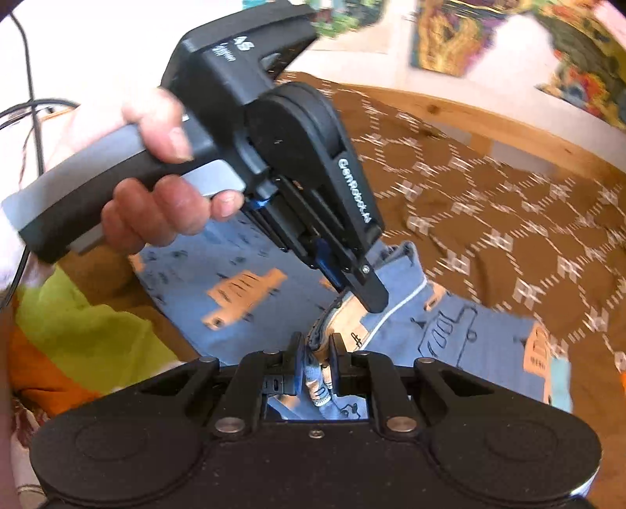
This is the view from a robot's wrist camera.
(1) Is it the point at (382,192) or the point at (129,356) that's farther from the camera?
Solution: The point at (382,192).
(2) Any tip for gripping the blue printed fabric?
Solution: Pinch a raised fold gently
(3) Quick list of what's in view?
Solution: Hand, handheld gripper, black jaws, blue printed cloth, brown patterned fabric, wall pictures
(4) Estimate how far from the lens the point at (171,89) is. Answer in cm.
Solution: 10.8cm.
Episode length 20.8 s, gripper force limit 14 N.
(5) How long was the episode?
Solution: The episode was 20.8 s long.
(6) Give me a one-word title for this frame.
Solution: Laundry
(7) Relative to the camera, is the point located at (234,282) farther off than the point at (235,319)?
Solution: Yes.
